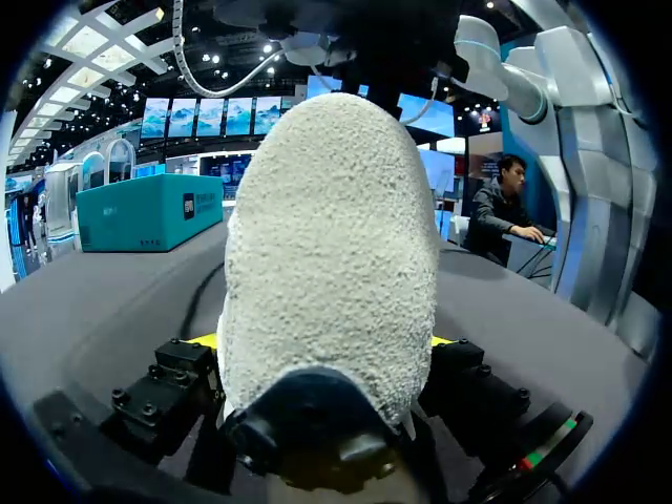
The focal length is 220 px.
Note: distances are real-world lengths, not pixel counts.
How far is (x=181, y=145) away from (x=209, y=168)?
3.457 feet

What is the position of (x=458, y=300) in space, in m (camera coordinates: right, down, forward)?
(0.143, 0.055, 0.212)

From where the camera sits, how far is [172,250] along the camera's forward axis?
0.337 m

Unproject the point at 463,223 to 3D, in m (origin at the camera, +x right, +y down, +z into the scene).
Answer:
(1.097, -0.231, 1.569)

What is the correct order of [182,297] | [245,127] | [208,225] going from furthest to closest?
[245,127]
[208,225]
[182,297]

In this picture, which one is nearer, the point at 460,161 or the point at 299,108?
the point at 299,108

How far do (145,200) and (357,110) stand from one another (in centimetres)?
40.6

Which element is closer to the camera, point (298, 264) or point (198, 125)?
point (298, 264)

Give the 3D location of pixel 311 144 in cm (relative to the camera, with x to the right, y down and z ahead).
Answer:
(-0.5, -2.9, 5.6)

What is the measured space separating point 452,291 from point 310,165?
24.8cm

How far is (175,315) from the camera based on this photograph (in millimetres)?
160

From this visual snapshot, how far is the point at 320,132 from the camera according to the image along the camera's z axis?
0.184 ft

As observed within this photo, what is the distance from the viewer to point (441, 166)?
253.6cm

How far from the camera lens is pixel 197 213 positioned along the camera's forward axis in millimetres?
454

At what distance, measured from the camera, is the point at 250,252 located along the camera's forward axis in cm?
5.5

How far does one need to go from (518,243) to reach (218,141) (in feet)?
18.494

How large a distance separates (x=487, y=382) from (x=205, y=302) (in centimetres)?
22.1

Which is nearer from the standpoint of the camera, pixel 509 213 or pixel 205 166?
pixel 509 213

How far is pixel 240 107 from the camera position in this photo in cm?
418.0

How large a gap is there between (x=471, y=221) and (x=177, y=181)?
5.059ft

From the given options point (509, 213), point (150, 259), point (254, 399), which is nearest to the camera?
point (254, 399)

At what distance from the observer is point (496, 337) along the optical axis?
0.143 m

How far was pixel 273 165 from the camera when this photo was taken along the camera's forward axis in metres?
0.056
